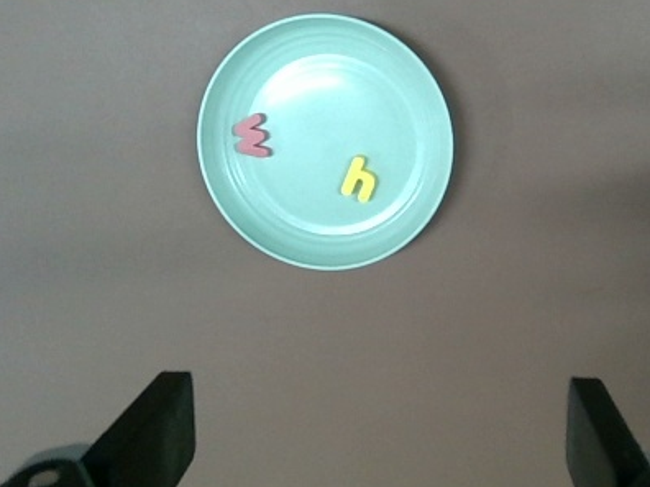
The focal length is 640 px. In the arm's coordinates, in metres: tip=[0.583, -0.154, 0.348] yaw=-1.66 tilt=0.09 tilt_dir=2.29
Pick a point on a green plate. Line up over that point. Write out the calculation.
Green plate: pixel (414, 199)
Going straight down, the gripper lands at: (436, 183)
Offset right in the image ≈ -0.018 m
Offset up in the image ≈ -0.015 m
Image right, in the arm's axes = (cos(yaw), sin(yaw)) = (cos(-1.66), sin(-1.66)) = (-0.089, -0.996)
Image up, in the arm's axes = (-sin(yaw), cos(yaw)) = (0.996, -0.089)
Move = offset right × image right + offset up × image up = -0.018 × (-0.089, -0.996) + (-0.015) × (0.996, -0.089) = (-0.013, 0.019) m
Target = tip + move = (0.583, -0.154) + (-0.013, 0.019) = (0.570, -0.135) m
Distance to move = √((-0.013)² + 0.019²) = 0.023 m
Already lined up (within 0.02 m)? 0.023 ≥ 0.02, so no
